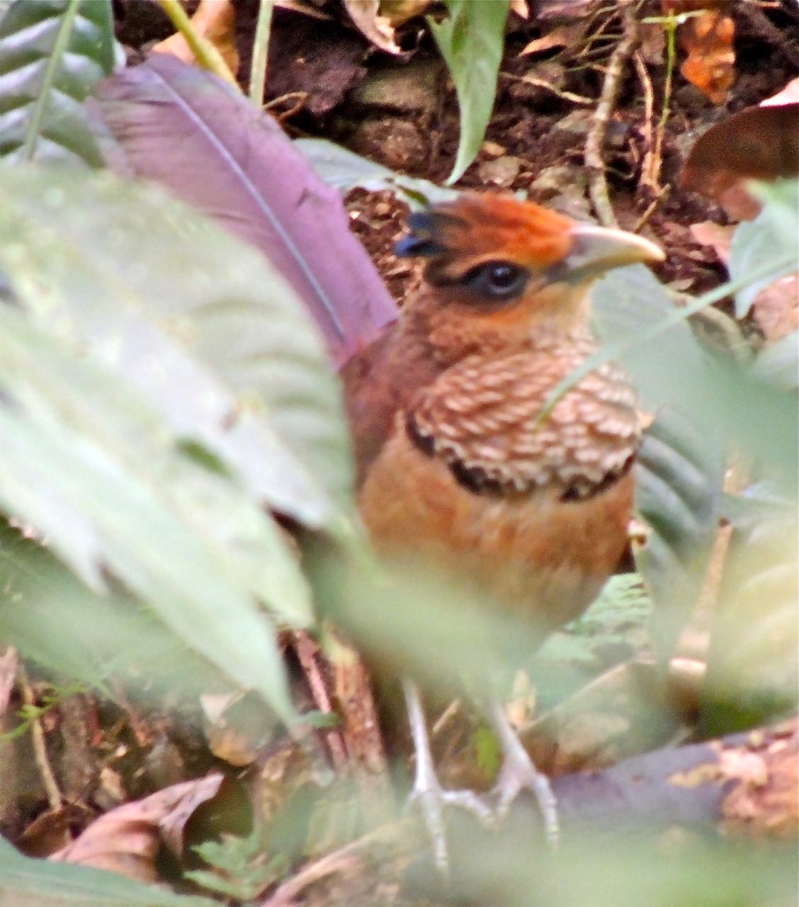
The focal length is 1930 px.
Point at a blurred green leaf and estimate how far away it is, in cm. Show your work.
Position in the image: (676, 518)
Endpoints: (669, 656), (678, 413)
Apparent size = √((678 − 669)² + (656 − 413)²) = 243 px
Actual size ≈ 9.2 cm
Distance from the camera = focal length × actual size / apparent size = 1930 × 9.2 / 243 = 73.1 cm
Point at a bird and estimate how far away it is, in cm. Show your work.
Position in the image: (499, 436)
Endpoints: (445, 862), (503, 196)
Apparent size = √((503 − 445)² + (862 − 196)²) = 669 px
Actual size ≈ 25.4 cm
Distance from the camera = focal length × actual size / apparent size = 1930 × 25.4 / 669 = 73.3 cm
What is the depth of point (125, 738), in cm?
97.3
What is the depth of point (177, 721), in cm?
96.2
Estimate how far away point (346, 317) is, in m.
0.802
